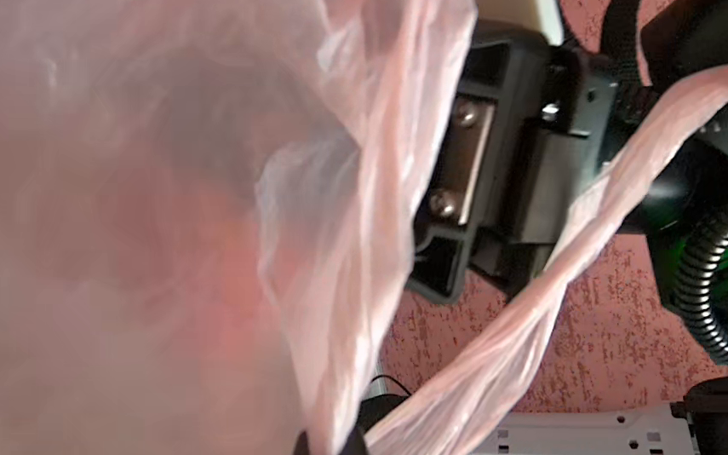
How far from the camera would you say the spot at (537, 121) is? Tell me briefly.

The camera is 0.145 meters from the spot at (537, 121).

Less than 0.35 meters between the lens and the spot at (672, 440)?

no

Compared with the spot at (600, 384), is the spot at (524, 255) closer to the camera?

yes

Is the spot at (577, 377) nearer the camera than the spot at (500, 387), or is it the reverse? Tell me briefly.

the spot at (500, 387)

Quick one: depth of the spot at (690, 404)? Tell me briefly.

0.448 meters.

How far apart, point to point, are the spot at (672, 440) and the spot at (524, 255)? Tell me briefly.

roughly 0.379 meters

